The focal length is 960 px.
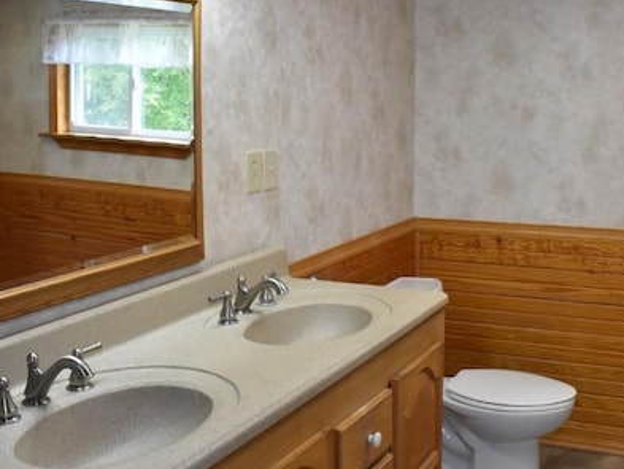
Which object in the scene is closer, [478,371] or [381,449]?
[381,449]

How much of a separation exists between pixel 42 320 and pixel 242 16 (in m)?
1.07

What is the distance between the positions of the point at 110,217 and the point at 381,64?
1.62 metres

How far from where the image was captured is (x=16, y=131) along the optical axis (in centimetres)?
191

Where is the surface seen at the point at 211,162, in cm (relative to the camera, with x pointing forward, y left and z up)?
(254, 26, 19)

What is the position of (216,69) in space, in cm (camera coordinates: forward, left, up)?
(253, 25, 43)

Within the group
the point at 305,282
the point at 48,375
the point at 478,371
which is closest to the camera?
the point at 48,375

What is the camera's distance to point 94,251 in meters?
2.12

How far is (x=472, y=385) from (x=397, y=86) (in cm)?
118

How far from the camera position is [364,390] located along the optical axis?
212cm

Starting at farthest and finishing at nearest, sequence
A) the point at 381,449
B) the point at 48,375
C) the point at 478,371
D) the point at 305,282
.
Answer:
the point at 478,371, the point at 305,282, the point at 381,449, the point at 48,375

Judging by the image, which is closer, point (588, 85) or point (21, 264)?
point (21, 264)

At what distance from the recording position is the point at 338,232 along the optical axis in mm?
3244

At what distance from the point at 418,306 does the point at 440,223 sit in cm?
146

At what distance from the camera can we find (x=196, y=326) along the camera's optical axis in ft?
7.53

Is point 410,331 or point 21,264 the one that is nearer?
point 21,264

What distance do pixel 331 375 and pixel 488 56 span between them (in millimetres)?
2124

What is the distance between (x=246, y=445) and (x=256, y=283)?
103 centimetres

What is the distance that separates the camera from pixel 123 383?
187 centimetres

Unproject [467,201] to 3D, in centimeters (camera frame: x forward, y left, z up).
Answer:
(382, -62, 13)

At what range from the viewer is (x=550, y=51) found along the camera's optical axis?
359 centimetres

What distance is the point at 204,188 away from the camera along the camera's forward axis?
8.25 feet

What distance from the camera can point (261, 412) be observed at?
169 centimetres
